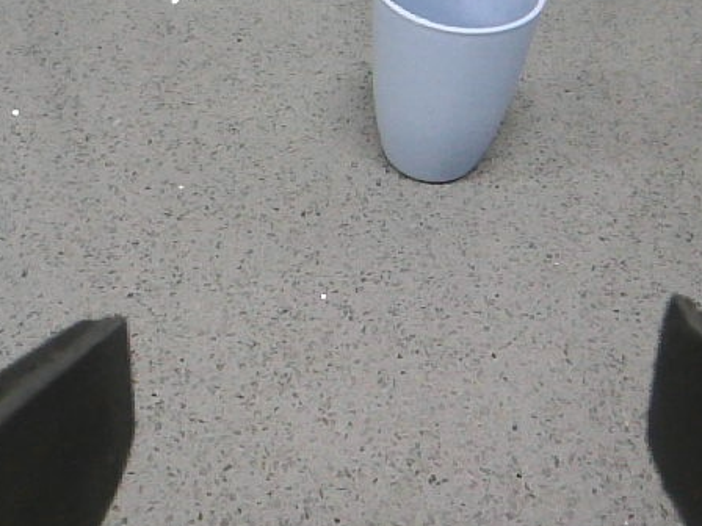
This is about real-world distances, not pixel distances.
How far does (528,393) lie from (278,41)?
0.27 metres

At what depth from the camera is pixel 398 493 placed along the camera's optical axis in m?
0.30

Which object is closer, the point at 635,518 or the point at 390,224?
the point at 635,518

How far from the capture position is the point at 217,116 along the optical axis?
425mm

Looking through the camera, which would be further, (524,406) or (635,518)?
(524,406)

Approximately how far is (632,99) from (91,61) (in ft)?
1.06

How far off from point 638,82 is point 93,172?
325 mm

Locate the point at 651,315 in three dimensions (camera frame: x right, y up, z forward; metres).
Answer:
(0.139, -0.024, 0.355)

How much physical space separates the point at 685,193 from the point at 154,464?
0.970 ft

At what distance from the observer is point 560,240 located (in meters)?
0.38

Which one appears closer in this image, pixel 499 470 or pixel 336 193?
pixel 499 470

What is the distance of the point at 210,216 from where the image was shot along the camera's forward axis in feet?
1.24

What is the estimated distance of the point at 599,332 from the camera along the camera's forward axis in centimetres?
34.7

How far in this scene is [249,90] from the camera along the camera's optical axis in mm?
441

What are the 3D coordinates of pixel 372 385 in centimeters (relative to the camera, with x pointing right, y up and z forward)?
(0.9, -5.1, 32.6)

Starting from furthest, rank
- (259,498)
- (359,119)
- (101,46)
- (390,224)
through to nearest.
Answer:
(101,46)
(359,119)
(390,224)
(259,498)

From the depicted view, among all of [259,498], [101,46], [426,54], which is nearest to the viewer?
[259,498]

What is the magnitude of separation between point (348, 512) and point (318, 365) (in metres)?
0.06

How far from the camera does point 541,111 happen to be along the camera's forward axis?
443 millimetres

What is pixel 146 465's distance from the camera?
0.30m

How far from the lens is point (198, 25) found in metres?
0.48

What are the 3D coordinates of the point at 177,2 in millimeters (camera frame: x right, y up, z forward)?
(-112, 169, 491)

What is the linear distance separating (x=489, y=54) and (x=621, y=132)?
153mm
